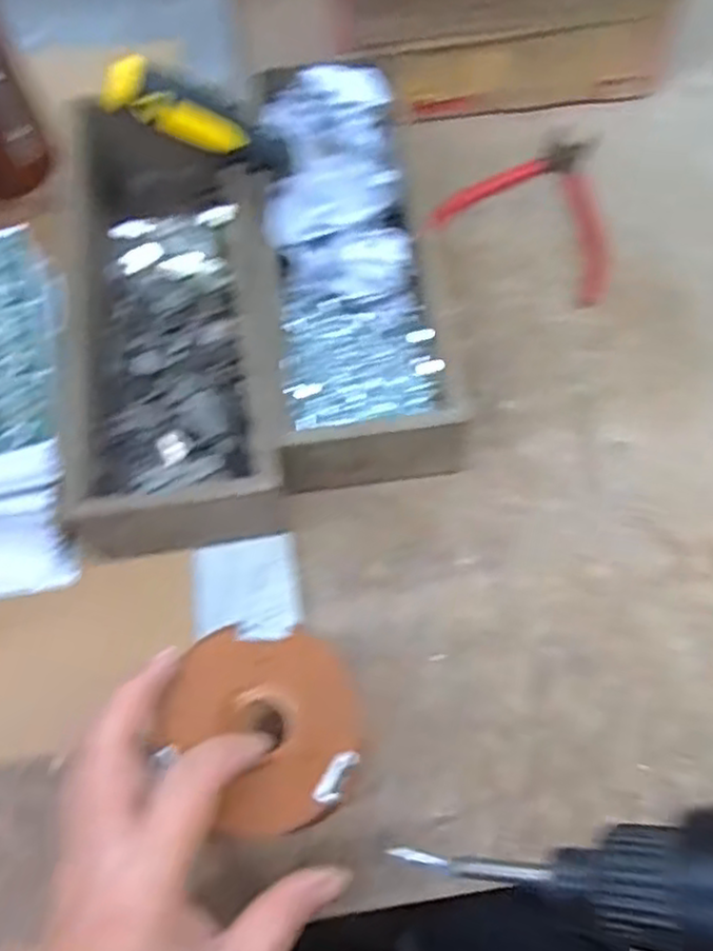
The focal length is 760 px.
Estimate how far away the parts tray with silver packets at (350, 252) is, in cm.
45.1
